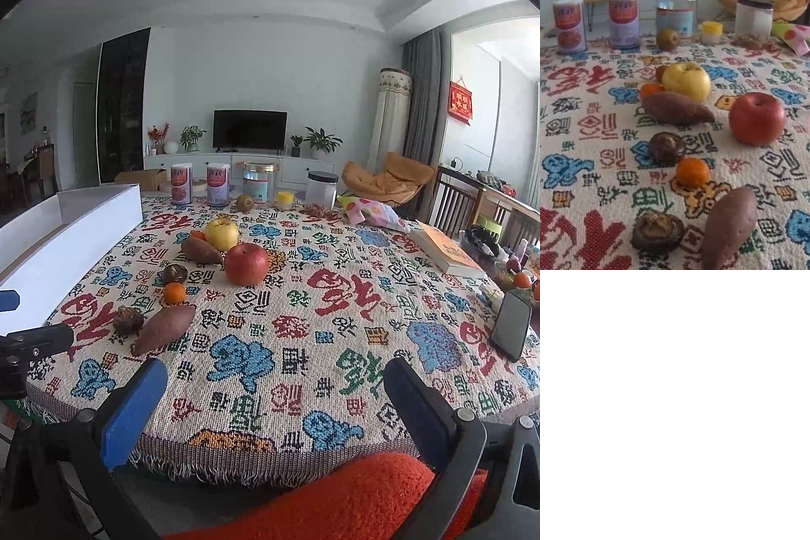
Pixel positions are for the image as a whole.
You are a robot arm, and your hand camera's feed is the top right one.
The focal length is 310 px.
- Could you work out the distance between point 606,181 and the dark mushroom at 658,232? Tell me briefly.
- I'd say 0.102 meters.
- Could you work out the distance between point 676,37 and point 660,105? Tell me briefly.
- I'd say 0.286 meters.
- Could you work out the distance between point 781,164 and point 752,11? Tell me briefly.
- I'd say 0.435 meters.
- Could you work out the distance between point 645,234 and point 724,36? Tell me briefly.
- I'd say 0.628 meters.
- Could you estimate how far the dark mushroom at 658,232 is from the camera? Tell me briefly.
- Depth: 0.228 meters.
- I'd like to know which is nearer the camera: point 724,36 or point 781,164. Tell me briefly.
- The closer one is point 781,164.
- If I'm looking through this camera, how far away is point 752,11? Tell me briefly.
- 0.636 meters, roughly.
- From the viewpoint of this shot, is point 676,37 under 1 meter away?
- yes
